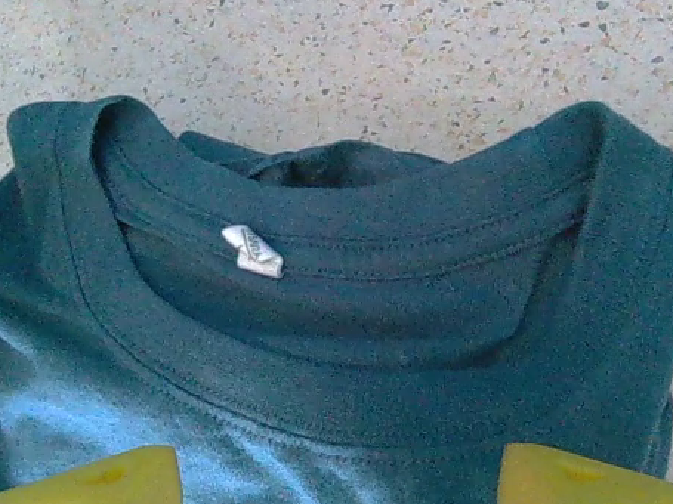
For the white label to line up with the gripper, a person would need to move it in this view to the right.
Compared with the jaws, the t-shirt seen at column 398, row 314 is further to the right in the image.
